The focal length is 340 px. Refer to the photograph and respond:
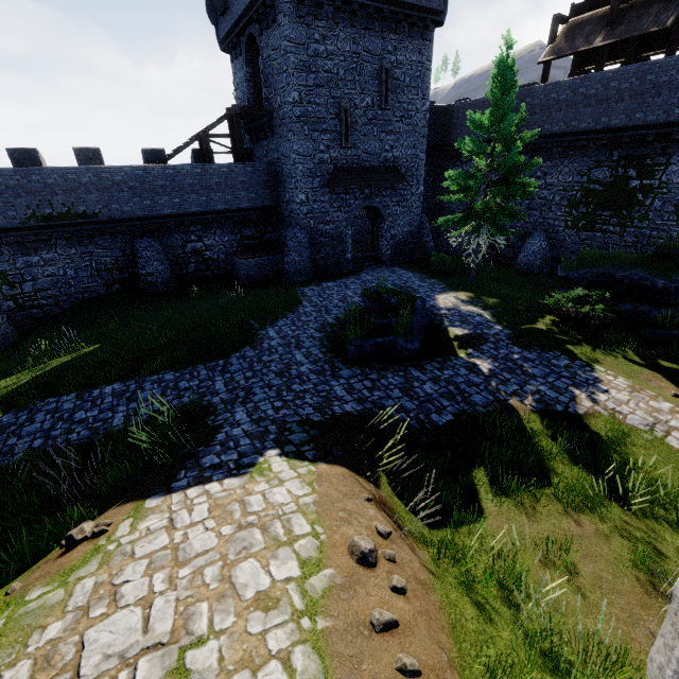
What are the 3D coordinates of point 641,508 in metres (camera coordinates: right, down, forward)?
(5.86, 3.28, 6.59)

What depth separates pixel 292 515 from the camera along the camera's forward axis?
4195mm

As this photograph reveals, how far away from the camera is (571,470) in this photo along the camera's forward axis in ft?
24.6

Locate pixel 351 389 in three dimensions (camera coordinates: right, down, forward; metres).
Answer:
(0.35, 1.44, 9.68)

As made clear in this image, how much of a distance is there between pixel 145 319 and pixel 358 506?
15500 millimetres

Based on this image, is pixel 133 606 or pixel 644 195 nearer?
pixel 133 606

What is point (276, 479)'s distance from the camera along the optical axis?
508 centimetres

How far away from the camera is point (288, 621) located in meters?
2.82

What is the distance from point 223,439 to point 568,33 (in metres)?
27.3

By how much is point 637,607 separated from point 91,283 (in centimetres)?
2450

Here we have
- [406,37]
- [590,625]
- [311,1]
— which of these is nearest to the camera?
[590,625]

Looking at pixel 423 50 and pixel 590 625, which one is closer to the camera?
pixel 590 625

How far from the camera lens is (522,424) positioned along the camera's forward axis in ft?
28.6

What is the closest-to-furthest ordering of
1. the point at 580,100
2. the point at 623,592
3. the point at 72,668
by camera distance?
the point at 72,668 → the point at 623,592 → the point at 580,100

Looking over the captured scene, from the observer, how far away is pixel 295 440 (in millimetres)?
6629

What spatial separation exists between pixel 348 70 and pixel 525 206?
45.6 ft

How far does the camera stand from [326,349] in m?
12.3

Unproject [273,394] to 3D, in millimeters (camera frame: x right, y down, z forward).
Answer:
(-1831, 1509, 9375)

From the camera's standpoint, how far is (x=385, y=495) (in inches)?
233

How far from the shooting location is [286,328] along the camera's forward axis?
14.5m

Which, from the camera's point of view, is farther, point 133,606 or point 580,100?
point 580,100

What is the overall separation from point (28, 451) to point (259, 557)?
8.04 m

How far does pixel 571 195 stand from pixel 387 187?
10987 millimetres
